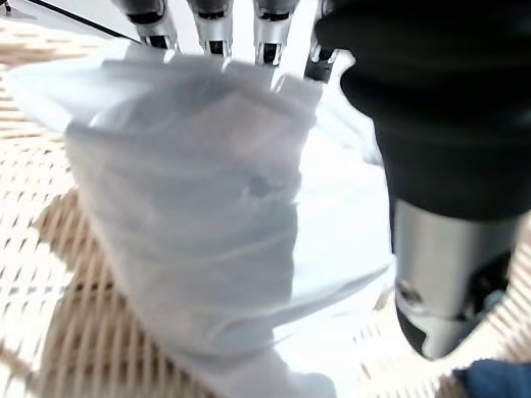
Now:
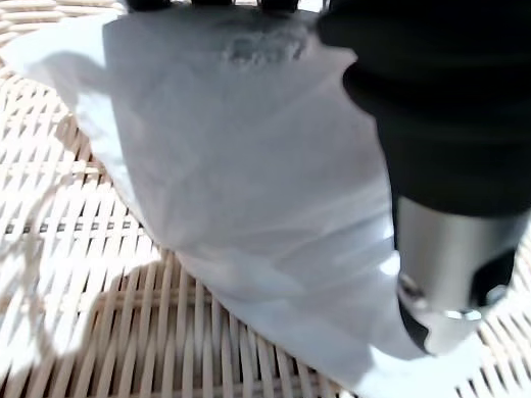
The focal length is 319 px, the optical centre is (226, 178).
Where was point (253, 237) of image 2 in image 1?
[177, 297]
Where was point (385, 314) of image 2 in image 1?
[279, 363]
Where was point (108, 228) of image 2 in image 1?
[29, 293]
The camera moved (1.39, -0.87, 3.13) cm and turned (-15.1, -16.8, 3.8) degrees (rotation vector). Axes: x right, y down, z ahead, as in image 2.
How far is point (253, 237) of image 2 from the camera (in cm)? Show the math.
Same point in image 1: (177, 297)
Lens distortion: small
Corrected for the turn = (177, 297) rotated by (15.1, 16.8, -3.8) degrees = (277, 207)
Parallax in y = 207 - 237 = -30 px
Pixels from centre = 207 - 178 = 29 px
Depth = (focal length * move down - pixels from centre * move ahead) / parallax = (319 * (-0.87) - 29 * 3.13) / (-30) = (-277.53 - 90.77) / (-30) = -368.3 / (-30) = 12.3 cm
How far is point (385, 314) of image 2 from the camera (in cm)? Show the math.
Same point in image 1: (279, 363)
Lens distortion: small
Corrected for the turn = (279, 363) rotated by (15.1, 16.8, -3.8) degrees = (381, 268)
Parallax in y = 268 - 314 = -46 px
Pixels from centre = 268 - 178 = 90 px
Depth = (focal length * move down - pixels from centre * move ahead) / parallax = (319 * (-0.87) - 90 * 3.13) / (-46) = (-277.53 - 281.7) / (-46) = -559.23 / (-46) = 12.2 cm
